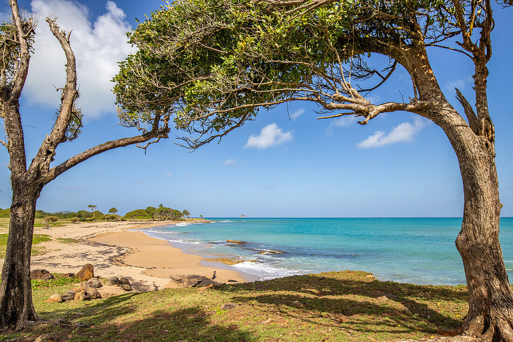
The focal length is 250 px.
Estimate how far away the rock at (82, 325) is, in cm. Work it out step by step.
Edges: (75, 326), (88, 325)
True size ≈ 27.4 cm
Size in pixels = sqrt((88 - 75)^2 + (326 - 325)^2) = 13 px
Distance = focal length * true size / size in pixels = 250 * 27.4 / 13 = 526.9 cm
